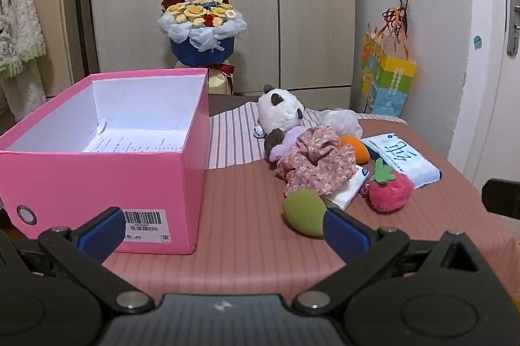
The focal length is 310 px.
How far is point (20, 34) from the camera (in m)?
0.955
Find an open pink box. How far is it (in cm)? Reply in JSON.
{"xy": [118, 172], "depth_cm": 23.2}
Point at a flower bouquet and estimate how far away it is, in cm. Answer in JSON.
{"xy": [203, 34], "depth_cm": 83.9}
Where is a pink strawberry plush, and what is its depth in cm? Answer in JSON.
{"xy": [388, 191], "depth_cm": 30.3}
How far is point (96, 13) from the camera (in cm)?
102.3
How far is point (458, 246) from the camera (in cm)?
7.0
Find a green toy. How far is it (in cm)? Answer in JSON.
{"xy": [303, 212], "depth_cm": 28.8}
